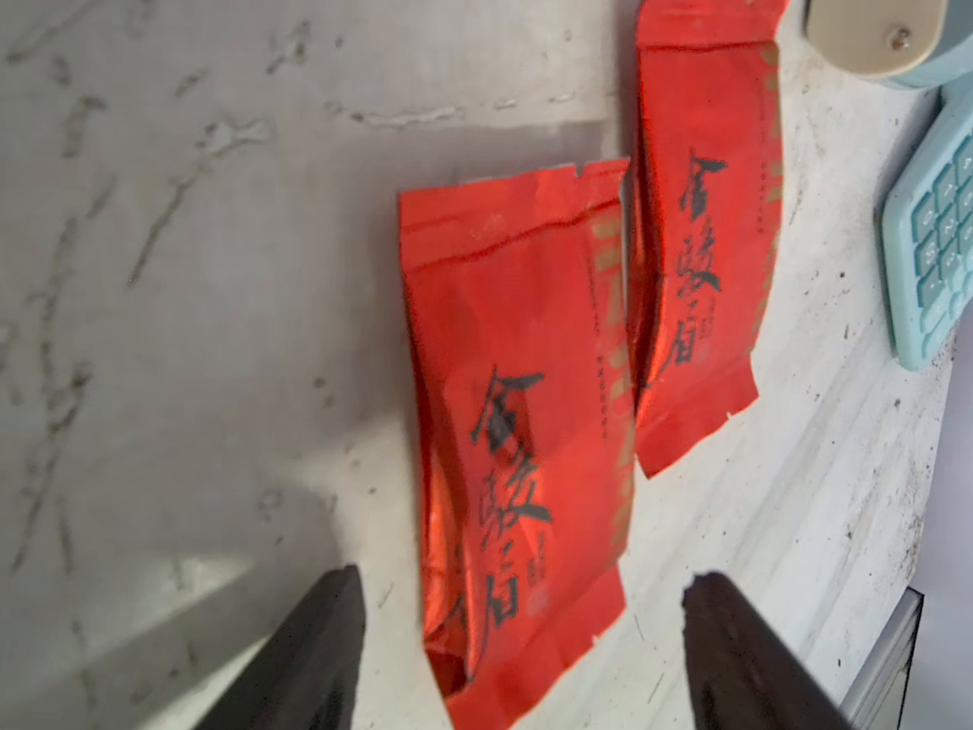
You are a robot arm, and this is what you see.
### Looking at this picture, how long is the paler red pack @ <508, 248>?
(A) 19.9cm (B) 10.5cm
(B) 10.5cm

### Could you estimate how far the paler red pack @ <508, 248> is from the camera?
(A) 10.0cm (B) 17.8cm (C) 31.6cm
(A) 10.0cm

